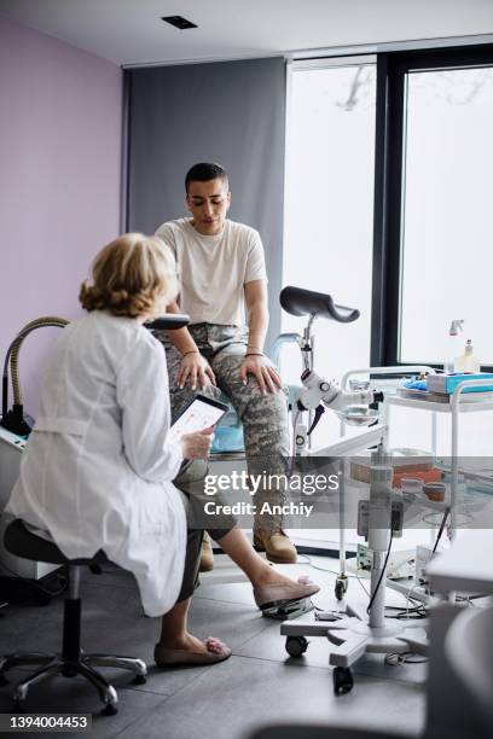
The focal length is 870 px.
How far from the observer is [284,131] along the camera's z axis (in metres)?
3.88

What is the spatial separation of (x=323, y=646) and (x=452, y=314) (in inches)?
66.2

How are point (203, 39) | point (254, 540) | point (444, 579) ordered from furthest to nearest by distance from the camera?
point (203, 39), point (254, 540), point (444, 579)

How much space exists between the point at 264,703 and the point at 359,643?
0.33m

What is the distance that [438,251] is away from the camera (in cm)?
381

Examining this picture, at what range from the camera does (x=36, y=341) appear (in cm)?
377

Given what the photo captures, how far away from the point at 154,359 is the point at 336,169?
7.29 feet

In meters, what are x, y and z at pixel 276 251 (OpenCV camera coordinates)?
(0.13, -0.53, 3.91)

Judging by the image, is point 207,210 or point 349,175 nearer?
point 207,210

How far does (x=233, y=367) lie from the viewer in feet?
10.2

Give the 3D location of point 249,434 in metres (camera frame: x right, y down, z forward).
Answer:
(0.01, 0.23, 3.03)

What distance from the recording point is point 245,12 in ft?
10.9

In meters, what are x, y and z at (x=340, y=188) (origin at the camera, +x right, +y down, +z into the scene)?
(0.42, -0.82, 3.93)

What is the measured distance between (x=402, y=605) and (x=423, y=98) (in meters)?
2.16

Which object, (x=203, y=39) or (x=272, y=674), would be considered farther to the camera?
(x=203, y=39)

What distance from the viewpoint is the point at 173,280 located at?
6.89 ft

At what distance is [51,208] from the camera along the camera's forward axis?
148 inches

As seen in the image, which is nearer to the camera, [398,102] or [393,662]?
[393,662]

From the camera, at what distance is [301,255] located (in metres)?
4.02

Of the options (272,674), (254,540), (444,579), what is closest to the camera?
(444,579)

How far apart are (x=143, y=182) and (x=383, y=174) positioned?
1.16 meters

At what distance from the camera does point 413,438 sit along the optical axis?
399 cm

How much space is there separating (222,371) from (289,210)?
3.78 ft
